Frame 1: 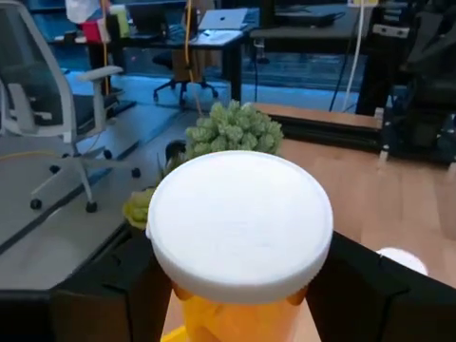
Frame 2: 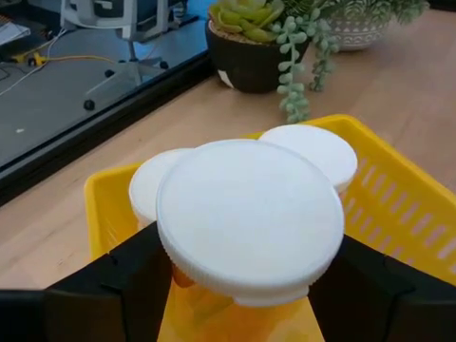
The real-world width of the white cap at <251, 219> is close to 42 millimetres.
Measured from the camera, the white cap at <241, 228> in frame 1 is 68 millimetres away.
